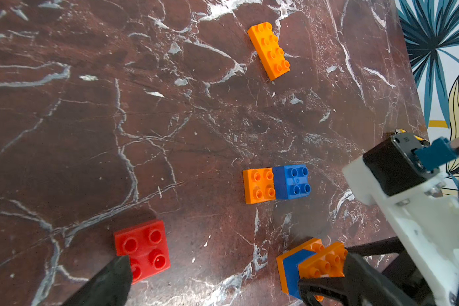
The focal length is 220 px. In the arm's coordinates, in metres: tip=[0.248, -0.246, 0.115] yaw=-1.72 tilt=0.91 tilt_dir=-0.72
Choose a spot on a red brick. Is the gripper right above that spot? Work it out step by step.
Red brick: at (144, 250)
Going straight down, the gripper lands at: (163, 235)
Error right in the image ≈ -0.019 m
Error up in the image ≈ -0.005 m
Image right, in the arm's axes = (cos(yaw), sin(yaw)) = (cos(-1.72), sin(-1.72)) = (-0.149, -0.989)
Image up, in the arm's axes = (-sin(yaw), cos(yaw)) = (0.989, -0.149)
Move = error right · image right + error up · image up = -0.019 · (-0.149, -0.989) + (-0.005) · (0.989, -0.149) = (-0.002, 0.020) m
New position = tip + move = (0.248, -0.246) + (-0.002, 0.020) = (0.246, -0.226) m
Length of the move = √((-0.002)² + 0.020²) = 0.02010 m
Lined up (within 0.02 m)? 0.02010 ≥ 0.02, so no
